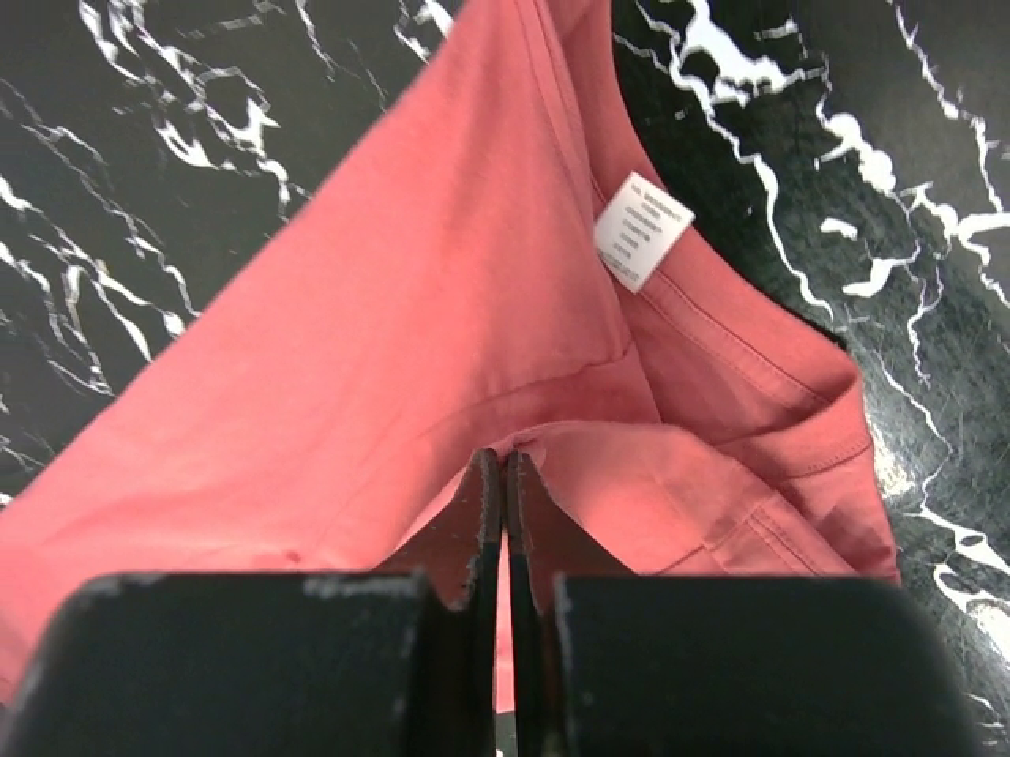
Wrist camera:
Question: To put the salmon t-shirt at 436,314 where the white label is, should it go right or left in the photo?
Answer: right

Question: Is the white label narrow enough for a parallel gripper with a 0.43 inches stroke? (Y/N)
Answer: N.

